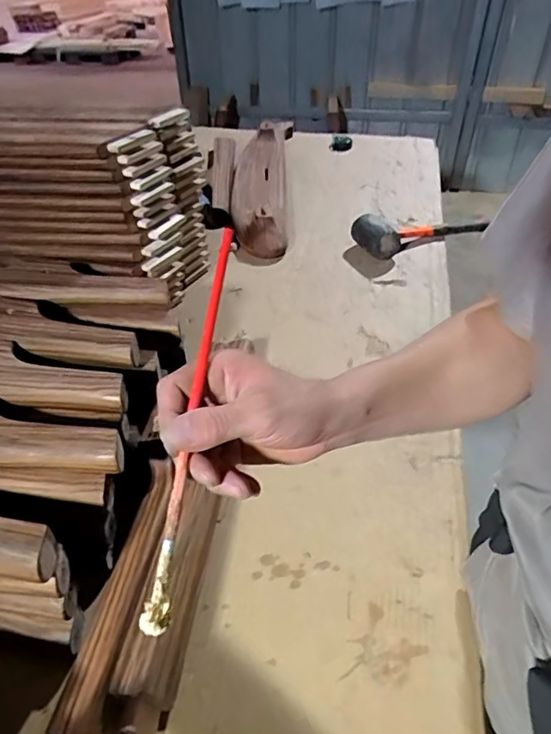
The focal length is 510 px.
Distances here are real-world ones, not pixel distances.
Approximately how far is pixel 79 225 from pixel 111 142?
157mm

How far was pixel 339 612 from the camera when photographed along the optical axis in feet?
1.820

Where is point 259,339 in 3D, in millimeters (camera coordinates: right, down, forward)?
(-29, -49, 922)

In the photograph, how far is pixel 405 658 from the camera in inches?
20.27

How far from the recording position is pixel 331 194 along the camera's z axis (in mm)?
1449

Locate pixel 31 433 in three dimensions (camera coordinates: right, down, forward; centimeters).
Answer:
(-26.4, 7.2, 55.3)

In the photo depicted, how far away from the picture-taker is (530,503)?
37.8cm

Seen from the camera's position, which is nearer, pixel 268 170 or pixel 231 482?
pixel 231 482

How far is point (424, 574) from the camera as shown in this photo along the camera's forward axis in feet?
1.905

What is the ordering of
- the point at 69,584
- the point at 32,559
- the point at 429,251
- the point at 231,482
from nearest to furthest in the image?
the point at 231,482, the point at 32,559, the point at 69,584, the point at 429,251

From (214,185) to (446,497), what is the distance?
104.0 centimetres

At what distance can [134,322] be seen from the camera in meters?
0.782

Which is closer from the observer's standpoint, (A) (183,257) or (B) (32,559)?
(B) (32,559)

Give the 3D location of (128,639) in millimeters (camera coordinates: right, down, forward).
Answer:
(-138, 255, 478)

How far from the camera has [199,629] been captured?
545mm

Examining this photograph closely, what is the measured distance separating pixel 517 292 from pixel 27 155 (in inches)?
30.71

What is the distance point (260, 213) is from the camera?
118.4cm

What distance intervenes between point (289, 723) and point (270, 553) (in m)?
0.171

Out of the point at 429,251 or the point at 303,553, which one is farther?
the point at 429,251

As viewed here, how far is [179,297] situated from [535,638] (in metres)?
0.830

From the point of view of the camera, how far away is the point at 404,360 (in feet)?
1.312

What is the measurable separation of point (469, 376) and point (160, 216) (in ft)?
2.193

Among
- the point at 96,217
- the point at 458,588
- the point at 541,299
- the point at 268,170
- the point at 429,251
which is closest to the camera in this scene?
the point at 541,299
